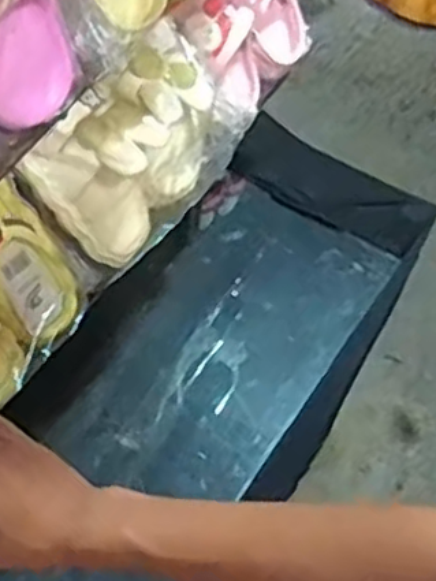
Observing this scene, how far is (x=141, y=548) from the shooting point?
1.596ft

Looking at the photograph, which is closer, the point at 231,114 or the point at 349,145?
the point at 231,114

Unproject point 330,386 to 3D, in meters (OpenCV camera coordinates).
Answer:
(0.139, 0.123, 1.062)

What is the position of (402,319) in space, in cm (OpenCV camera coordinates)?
(37.4, 6.5, 176.9)

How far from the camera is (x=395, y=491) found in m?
1.56

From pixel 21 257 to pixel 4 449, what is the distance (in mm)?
206

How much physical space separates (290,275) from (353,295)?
7.6cm

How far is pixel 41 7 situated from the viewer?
1.674 ft

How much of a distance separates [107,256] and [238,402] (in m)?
0.26

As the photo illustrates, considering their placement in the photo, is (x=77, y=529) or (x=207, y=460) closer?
(x=77, y=529)

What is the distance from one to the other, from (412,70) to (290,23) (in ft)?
4.29

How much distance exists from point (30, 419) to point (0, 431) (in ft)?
0.99

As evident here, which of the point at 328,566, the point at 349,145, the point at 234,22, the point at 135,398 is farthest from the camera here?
the point at 349,145

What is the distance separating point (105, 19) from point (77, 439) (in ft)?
1.56

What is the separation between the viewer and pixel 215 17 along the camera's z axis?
79.0 centimetres

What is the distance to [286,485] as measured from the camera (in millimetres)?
1021

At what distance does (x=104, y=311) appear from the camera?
93.3 centimetres

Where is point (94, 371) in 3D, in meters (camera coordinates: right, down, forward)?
(-0.139, 0.091, 0.908)

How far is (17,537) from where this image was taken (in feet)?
1.67

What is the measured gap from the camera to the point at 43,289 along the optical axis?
710 millimetres

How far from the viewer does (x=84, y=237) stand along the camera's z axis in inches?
28.50

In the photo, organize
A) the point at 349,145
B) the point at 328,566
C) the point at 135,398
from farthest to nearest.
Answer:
the point at 349,145 > the point at 135,398 > the point at 328,566
